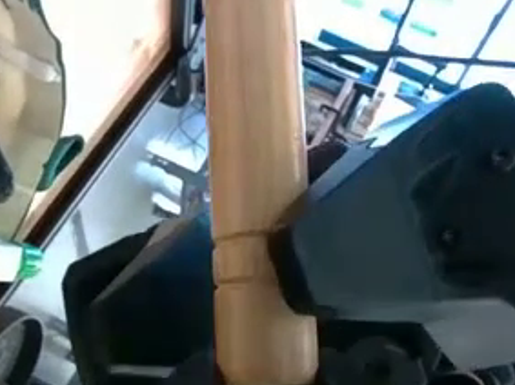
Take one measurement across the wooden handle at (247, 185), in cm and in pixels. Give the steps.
True size ≈ 1.6 cm
Edges: (210, 188), (306, 182)
Size in the image = sqrt((306 - 210)^2 + (188 - 182)^2) = 96 px
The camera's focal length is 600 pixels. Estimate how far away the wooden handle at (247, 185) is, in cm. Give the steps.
Distance = focal length * true size / size in the image = 600 * 1.6 / 96 = 10.0 cm
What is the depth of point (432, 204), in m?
0.124
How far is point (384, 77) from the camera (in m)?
4.313
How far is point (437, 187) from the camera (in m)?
0.123
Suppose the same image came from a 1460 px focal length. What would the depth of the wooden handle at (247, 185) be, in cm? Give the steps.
Distance = focal length * true size / size in the image = 1460 * 1.6 / 96 = 24.3 cm
